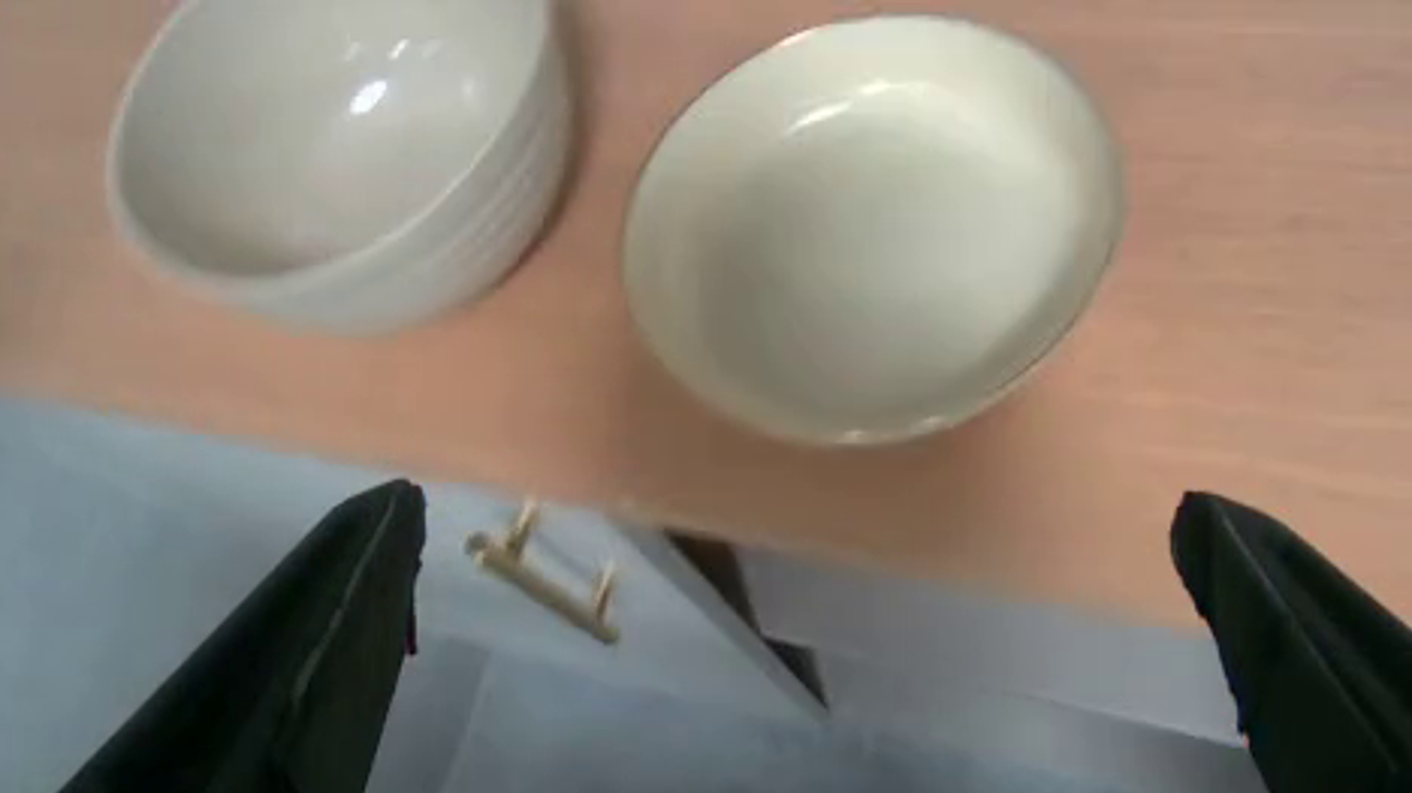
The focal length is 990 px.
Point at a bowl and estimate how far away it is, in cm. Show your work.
Location: (879, 197)
Edges: (700, 397), (1041, 56)
Size in the image = √((1041 − 700)² + (397 − 56)²) = 482 px
Physical size ≈ 14.4 cm
Depth = focal length × physical size ÷ size in the image = 990 × 14.4 ÷ 482 = 29.6 cm
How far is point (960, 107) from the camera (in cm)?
31.4
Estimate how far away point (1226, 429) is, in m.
0.26
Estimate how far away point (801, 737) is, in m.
0.97
